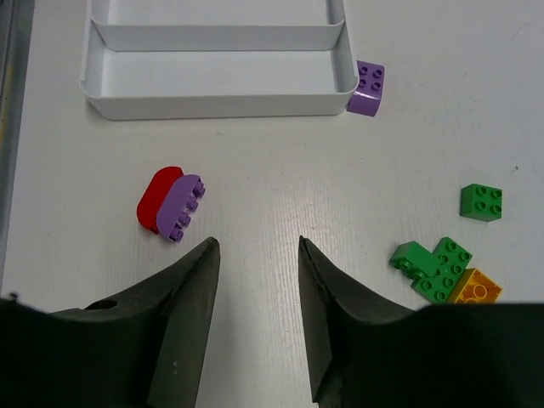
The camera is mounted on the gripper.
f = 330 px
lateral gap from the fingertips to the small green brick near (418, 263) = right by 5.5 in
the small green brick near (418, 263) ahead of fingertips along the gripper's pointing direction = 2.8 in
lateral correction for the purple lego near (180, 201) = left
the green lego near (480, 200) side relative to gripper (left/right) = right
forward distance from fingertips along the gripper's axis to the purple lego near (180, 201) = 4.4 in
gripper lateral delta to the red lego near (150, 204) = left by 4.1 in
